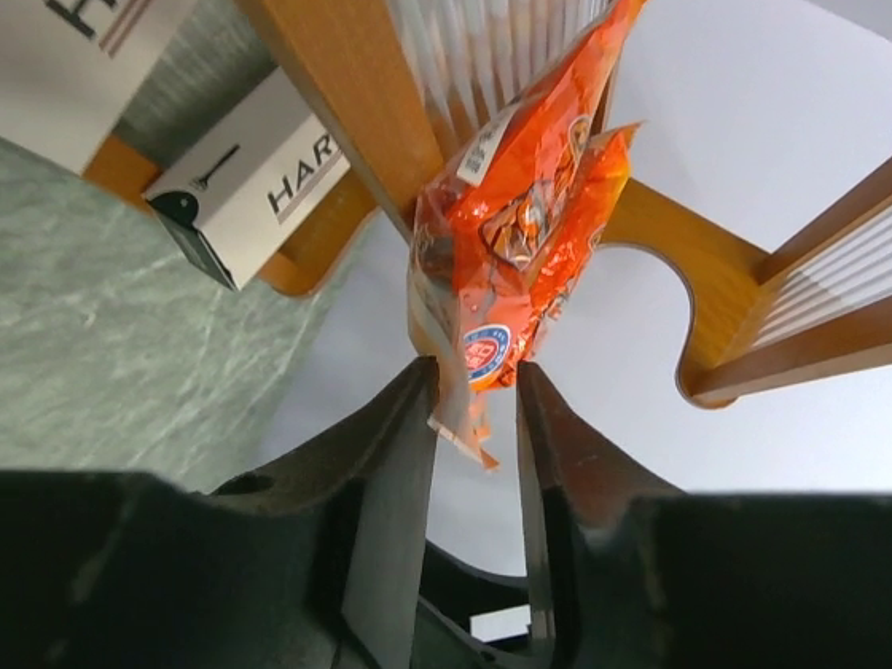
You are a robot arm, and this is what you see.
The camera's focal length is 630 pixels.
If the shelf rail at <327, 72> were mistakenly moved to exactly where the orange pack at <520, 230> is, would it shift to the right or left?
Answer: right
In the OpenGL convention, where the camera looks down the negative z axis, which object has the more negative z value, the orange pack at <520, 230> or the shelf rail at <327, 72>?
Answer: the orange pack
If this photo were printed on thin paper and viewed through the back against a light, would the orange pack at <520, 230> appear to the left or right of the shelf rail at <327, 72>?
Answer: left
Is `depth(the shelf rail at <327, 72>) - depth(the orange pack at <520, 230>)` positive or negative?
Answer: negative
